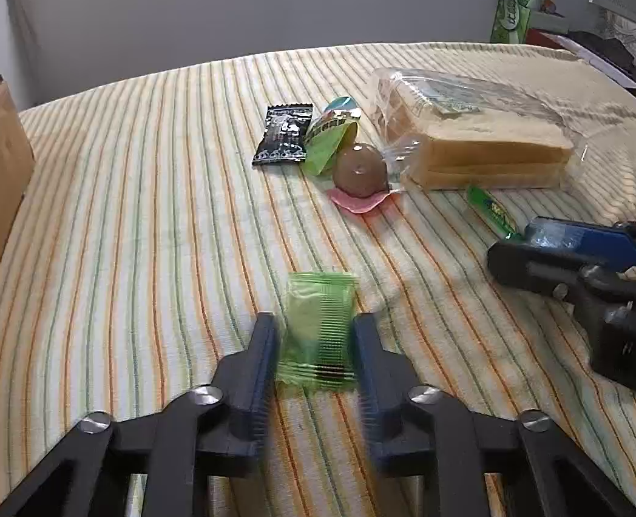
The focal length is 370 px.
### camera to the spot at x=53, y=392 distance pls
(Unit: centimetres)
~10.2 cm

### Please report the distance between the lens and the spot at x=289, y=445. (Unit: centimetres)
~10.1 cm

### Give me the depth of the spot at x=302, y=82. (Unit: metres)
~0.249 m

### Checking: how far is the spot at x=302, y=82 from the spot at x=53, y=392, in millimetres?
~244 mm

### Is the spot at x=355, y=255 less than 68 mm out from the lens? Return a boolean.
false

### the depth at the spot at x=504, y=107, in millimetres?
~182 mm

